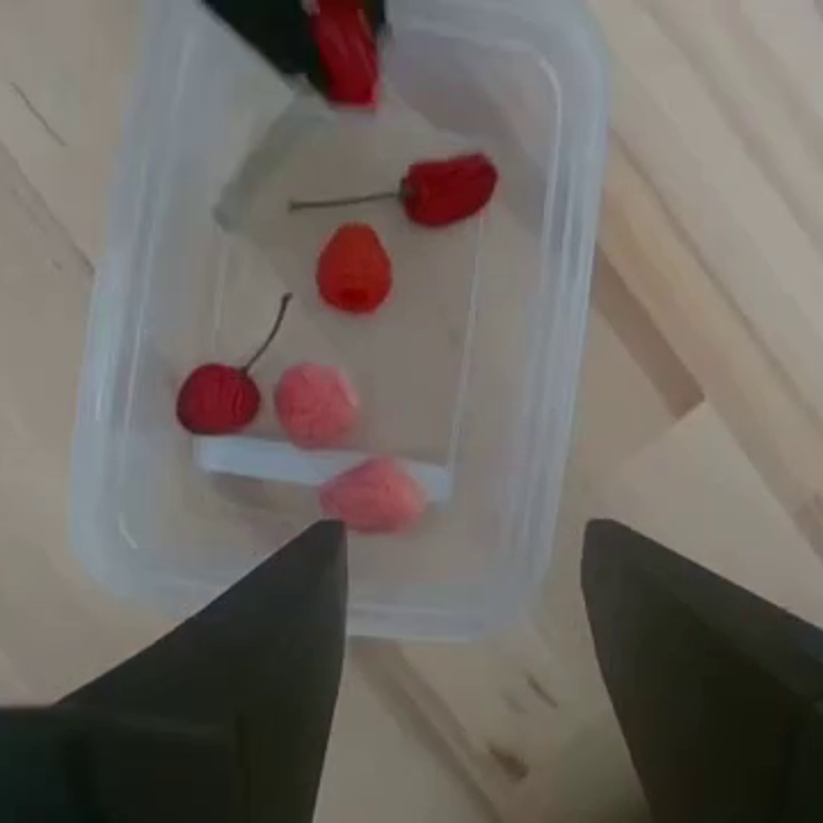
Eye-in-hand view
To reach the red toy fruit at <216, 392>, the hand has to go left.
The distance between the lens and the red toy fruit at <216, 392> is 8.8 in.
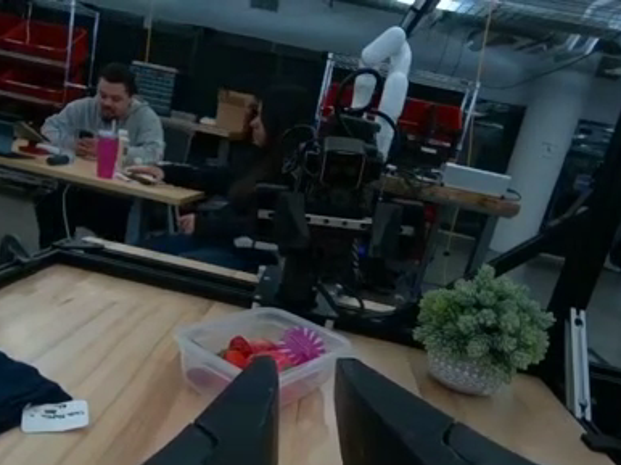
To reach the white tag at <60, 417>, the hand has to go left.
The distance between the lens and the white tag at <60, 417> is 16.7 in.
